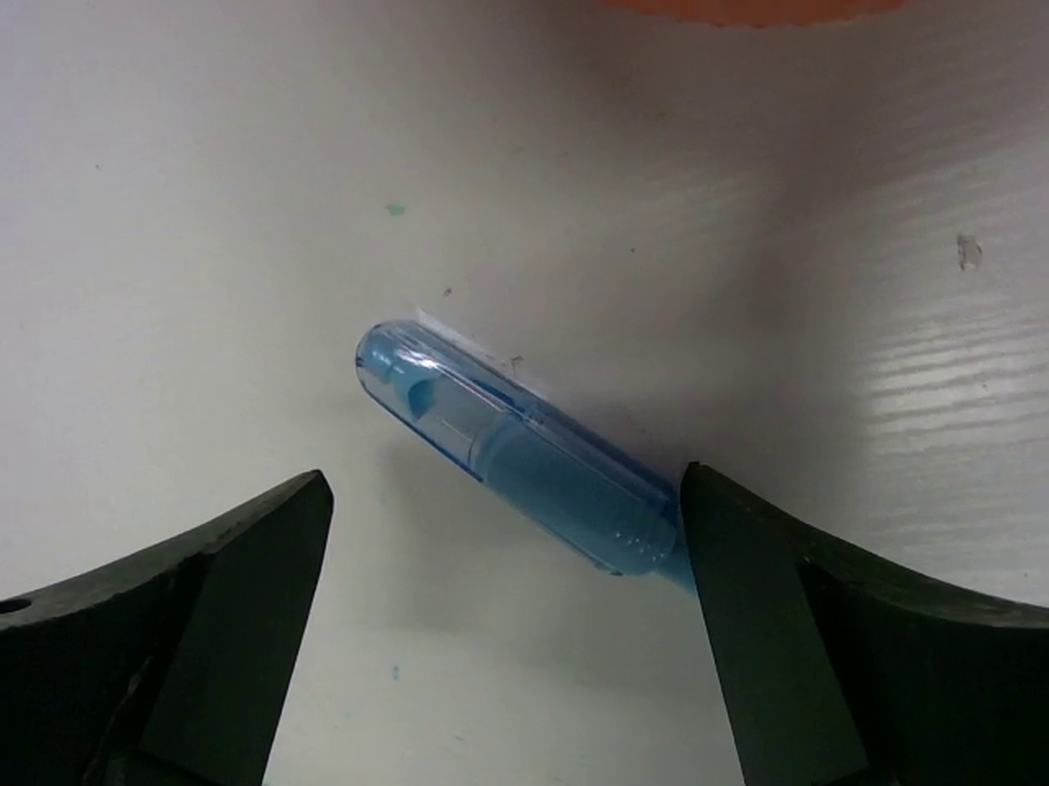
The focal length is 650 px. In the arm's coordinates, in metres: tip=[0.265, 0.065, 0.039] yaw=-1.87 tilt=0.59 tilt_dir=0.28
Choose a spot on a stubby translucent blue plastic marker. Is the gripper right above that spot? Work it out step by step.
Stubby translucent blue plastic marker: pixel (548, 465)
Spot straight below the gripper: (507, 478)
Gap right in the picture ~ 0.010 m
Gap up in the picture ~ 0.004 m
Picture right, in the arm's axes = (cos(yaw), sin(yaw)) = (cos(-1.87), sin(-1.87)) = (-0.295, -0.956)
Picture up, in the arm's axes = (-sin(yaw), cos(yaw)) = (0.956, -0.295)
Move = gap right * picture right + gap up * picture up = 0.010 * (-0.295, -0.956) + 0.004 * (0.956, -0.295) = (0.001, -0.011) m
Target = tip + move = (0.265, 0.065) + (0.001, -0.011) = (0.266, 0.054) m
Distance to move = sqrt(0.001**2 + (-0.011)**2) = 0.011 m
Lined up (within 0.02 m)? 0.011 < 0.02, so yes
